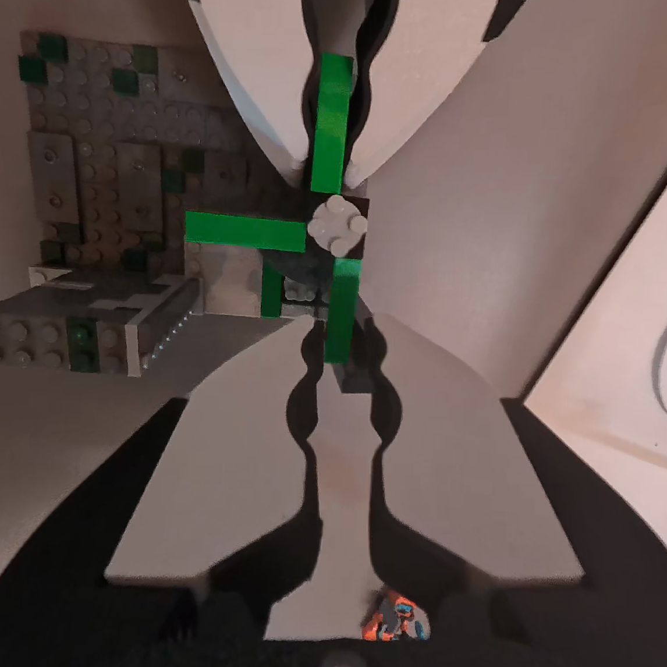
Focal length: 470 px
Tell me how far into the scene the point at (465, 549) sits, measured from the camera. ~6.5 cm
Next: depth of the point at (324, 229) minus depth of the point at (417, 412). ~3.6 cm
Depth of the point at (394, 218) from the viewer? ~20.2 cm
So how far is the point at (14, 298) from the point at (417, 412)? ~13.1 cm
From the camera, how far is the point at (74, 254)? ~19.7 cm
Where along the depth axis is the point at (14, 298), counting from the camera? ~14.8 cm
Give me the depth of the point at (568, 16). ~17.9 cm
